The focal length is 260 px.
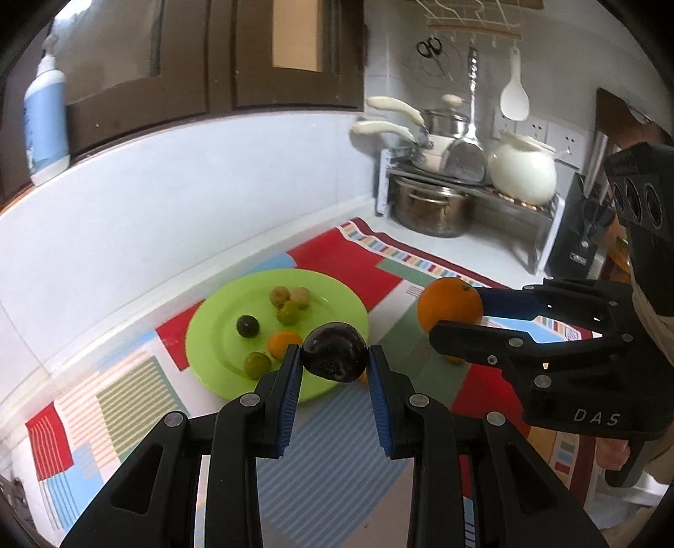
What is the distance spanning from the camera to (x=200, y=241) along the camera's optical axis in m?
0.315

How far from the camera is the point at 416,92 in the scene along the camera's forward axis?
494 millimetres

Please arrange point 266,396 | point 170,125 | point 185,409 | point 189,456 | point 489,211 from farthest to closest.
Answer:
point 489,211, point 170,125, point 185,409, point 266,396, point 189,456

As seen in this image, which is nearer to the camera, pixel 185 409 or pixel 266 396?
pixel 266 396

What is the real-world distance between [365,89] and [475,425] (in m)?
0.685

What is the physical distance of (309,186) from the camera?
0.432 metres

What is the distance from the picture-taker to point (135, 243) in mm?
240

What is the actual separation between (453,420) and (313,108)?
540mm

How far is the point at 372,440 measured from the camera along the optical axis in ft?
0.661

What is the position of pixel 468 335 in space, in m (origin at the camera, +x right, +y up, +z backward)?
(0.065, -0.024, -0.112)

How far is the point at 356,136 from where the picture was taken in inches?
18.35

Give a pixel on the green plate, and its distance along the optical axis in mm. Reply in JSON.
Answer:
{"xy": [219, 333], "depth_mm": 293}

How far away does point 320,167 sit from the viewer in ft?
1.415

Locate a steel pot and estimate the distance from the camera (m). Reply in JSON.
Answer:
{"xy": [434, 206], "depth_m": 0.483}

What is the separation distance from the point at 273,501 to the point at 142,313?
0.879 feet

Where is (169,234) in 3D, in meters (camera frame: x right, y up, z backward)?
(-0.207, 0.064, -0.274)

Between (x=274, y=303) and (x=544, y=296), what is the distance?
0.294m

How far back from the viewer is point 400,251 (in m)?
0.469

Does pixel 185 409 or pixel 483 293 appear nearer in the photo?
pixel 483 293

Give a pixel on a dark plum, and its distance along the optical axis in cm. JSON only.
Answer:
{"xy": [335, 352], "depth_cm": 11.0}

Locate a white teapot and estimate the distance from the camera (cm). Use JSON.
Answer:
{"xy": [522, 173], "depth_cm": 34.2}
